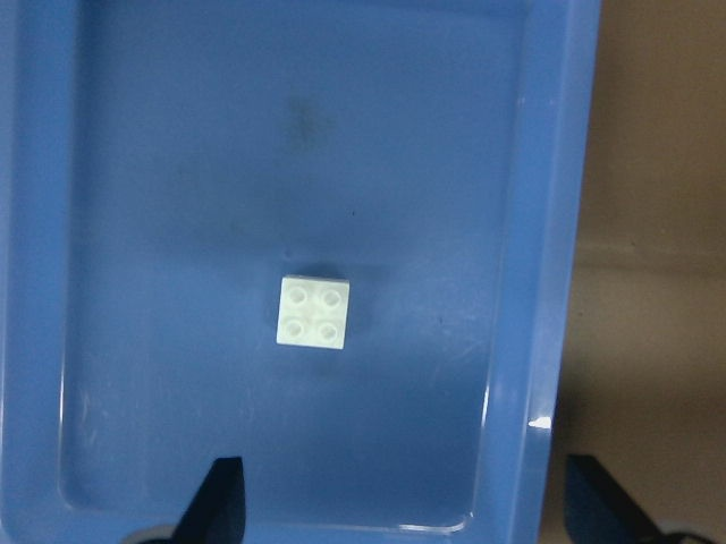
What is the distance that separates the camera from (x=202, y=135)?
25.7 cm

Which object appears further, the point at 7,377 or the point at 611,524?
the point at 7,377

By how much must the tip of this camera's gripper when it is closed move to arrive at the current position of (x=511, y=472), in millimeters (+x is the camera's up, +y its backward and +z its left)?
(-37, -92, -57)

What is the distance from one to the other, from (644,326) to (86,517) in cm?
30.5

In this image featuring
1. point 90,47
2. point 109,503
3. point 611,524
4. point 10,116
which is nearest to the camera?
point 611,524

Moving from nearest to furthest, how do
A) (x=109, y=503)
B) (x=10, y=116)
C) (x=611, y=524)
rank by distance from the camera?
(x=611, y=524) → (x=10, y=116) → (x=109, y=503)

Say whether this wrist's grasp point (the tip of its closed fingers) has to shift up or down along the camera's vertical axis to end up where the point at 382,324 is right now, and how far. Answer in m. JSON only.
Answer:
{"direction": "up", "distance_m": 0.032}

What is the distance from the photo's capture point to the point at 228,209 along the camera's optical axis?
0.857 ft

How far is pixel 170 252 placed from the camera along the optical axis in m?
0.262

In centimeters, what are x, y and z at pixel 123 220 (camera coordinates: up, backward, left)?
(2.7, -26.0, 12.0)

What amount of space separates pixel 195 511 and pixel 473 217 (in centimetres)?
19.4

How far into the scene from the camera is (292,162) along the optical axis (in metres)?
0.260

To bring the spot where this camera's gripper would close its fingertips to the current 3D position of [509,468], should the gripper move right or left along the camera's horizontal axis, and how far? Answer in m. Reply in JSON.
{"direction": "right", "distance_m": 0.057}

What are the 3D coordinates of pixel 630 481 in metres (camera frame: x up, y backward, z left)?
(-0.112, -0.285, -0.143)

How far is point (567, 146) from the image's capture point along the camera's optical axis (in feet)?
0.768

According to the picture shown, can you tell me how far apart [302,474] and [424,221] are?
0.146 m

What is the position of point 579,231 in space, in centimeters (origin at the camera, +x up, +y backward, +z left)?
(2.2, -27.0, -11.0)

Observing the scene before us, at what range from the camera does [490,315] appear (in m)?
0.271

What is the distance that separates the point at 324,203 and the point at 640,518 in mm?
191

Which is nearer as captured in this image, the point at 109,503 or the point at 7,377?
the point at 7,377

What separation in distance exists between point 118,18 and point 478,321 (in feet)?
0.754

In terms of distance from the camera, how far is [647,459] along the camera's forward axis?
284 mm

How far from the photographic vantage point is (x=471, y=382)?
0.274 m

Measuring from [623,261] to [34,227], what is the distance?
290mm

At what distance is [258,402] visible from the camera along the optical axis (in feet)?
0.890

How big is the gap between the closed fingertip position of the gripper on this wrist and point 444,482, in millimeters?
134
